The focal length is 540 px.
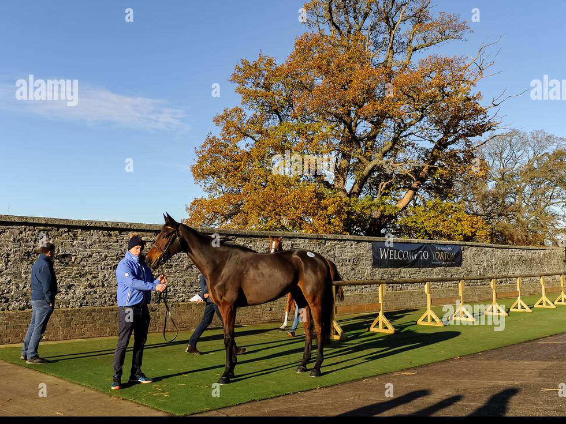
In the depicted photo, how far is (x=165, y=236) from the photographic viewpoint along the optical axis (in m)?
8.16

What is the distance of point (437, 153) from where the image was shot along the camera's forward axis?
96.4 feet

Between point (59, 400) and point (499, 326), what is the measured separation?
37.9 feet

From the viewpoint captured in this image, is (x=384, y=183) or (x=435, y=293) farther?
(x=384, y=183)

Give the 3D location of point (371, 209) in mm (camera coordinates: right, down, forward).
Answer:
(4740, -129, 28511)

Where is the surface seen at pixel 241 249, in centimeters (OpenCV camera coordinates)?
(-66, 59, 861)

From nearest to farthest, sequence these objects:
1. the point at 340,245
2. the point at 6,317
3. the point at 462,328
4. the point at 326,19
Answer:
the point at 6,317 < the point at 462,328 < the point at 340,245 < the point at 326,19

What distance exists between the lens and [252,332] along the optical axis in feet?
44.9

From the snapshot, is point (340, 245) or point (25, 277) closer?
point (25, 277)

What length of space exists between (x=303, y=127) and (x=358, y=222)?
586cm

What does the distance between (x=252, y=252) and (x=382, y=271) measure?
1213 cm

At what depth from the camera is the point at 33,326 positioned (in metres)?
9.11

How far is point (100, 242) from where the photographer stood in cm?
1247

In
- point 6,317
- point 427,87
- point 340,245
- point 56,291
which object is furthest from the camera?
point 427,87

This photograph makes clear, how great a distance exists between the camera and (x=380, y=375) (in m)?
8.37

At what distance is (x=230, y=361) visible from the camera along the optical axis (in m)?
7.86

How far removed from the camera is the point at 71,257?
12.0m

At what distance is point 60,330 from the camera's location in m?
11.7

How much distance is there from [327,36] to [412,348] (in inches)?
896

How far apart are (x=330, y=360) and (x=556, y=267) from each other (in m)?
25.6

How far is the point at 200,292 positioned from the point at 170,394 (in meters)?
6.13

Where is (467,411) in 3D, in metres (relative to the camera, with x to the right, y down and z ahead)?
(2.04, 2.21, 5.94)
